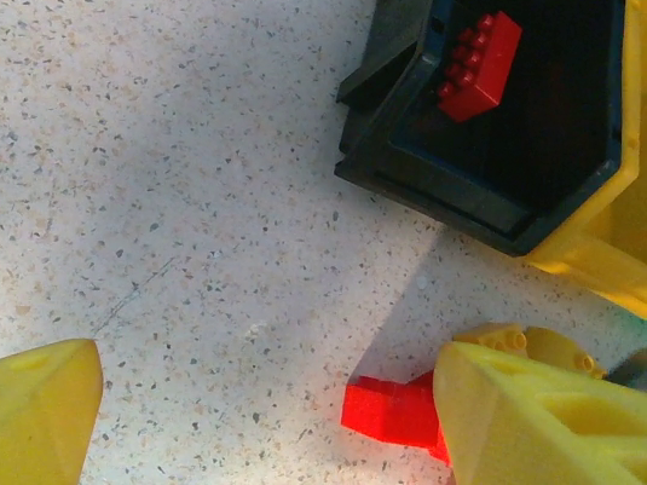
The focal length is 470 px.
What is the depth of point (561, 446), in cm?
5.6
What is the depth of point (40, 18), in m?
0.213
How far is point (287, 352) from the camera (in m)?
0.223
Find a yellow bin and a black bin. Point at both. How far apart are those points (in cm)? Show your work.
Yellow bin: at (596, 248), depth: about 25.4 cm
Black bin: at (503, 175), depth: about 27.6 cm
Difference in the image plane: about 5.7 cm
Depth difference = 27.6 - 25.4 = 2.2 cm
Straight-line distance = sqrt(difference in the image plane^2 + depth difference^2) = sqrt(5.7^2 + 2.2^2) = 6.1 cm
